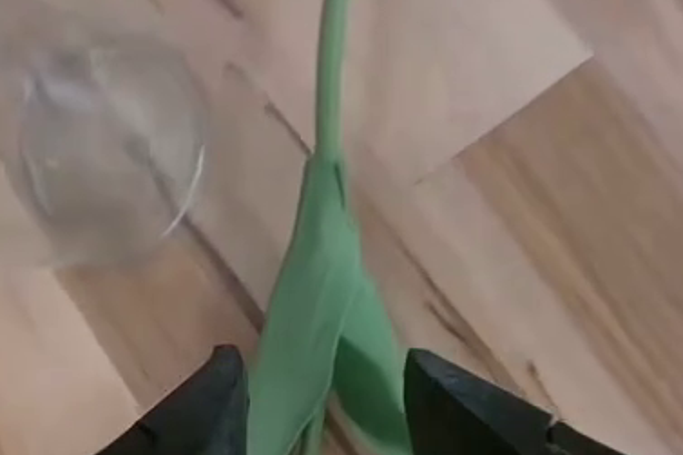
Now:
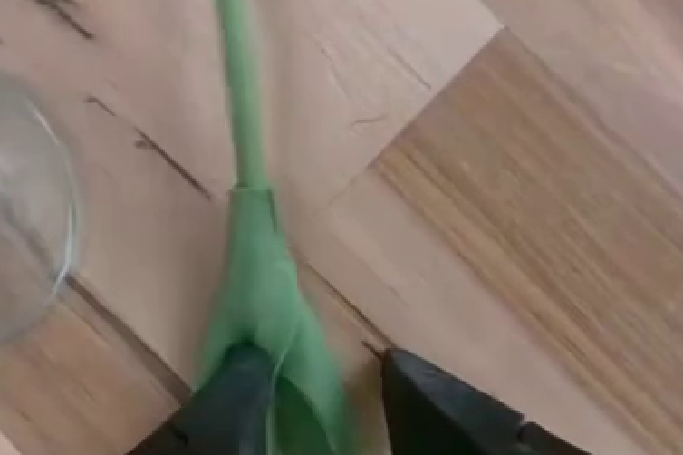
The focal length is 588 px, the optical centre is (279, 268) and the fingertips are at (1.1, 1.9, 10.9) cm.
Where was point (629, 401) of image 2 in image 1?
[648, 385]
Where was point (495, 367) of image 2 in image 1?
[536, 343]
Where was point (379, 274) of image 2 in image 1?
[450, 249]
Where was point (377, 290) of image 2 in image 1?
[447, 261]
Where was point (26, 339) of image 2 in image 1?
[136, 265]
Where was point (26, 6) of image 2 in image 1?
out of view
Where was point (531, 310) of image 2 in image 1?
[576, 296]
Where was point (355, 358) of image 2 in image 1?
[417, 322]
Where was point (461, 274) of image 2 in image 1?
[521, 258]
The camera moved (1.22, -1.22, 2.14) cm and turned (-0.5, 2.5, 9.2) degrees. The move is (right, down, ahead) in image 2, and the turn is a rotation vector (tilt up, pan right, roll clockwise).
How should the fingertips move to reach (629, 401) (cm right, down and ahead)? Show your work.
Match in image 1: (648, 385)
Lens distortion: small
With the camera's turn undone = (648, 385) rotated by (0.5, -2.5, -9.2) degrees = (626, 320)
Parallax in y = 320 - 401 = -81 px
Pixels from centre = 320 - 268 = 52 px
Depth = (focal length · move down - pixels from centre · move ahead) / parallax = (588 · (-1.22) - 52 · 2.14) / (-81) = (-717.36 - 111.28) / (-81) = -828.64 / (-81) = 10.2 cm
Right of the camera = (x - centre x) · depth / focal length = (629 - 279) · 10.2 / 588 = 6.1 cm
Down from the camera = (y - centre y) · depth / focal length = (401 - 268) · 10.2 / 588 = 2.3 cm
From the fingertips = (right, down, depth) - fingertips = (6.1, 2.3, 10.2) - (1.1, 1.9, 10.9) = (5.0, 0.4, -0.7) cm
If I closed now, would that point be between the fingertips? no
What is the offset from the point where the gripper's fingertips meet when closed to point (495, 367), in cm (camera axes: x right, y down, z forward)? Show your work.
Match in image 1: (536, 343)
Lens distortion: small
With the camera's turn undone = (536, 343) rotated by (0.5, -2.5, -9.2) degrees = (514, 297)
Parallax in y = 297 - 367 = -70 px
Pixels from centre = 297 - 268 = 29 px
Depth = (focal length · move down - pixels from centre · move ahead) / parallax = (588 · (-1.22) - 29 · 2.14) / (-70) = (-717.36 - 62.06) / (-70) = -779.42 / (-70) = 11.1 cm
Right of the camera = (x - centre x) · depth / focal length = (495 - 279) · 11.1 / 588 = 4.1 cm
Down from the camera = (y - centre y) · depth / focal length = (367 - 268) · 11.1 / 588 = 1.9 cm
From the fingertips = (right, down, depth) - fingertips = (4.1, 1.9, 11.1) - (1.1, 1.9, 10.9) = (3.0, 0.0, 0.2) cm
If I closed now, would that point be between the fingertips? maybe
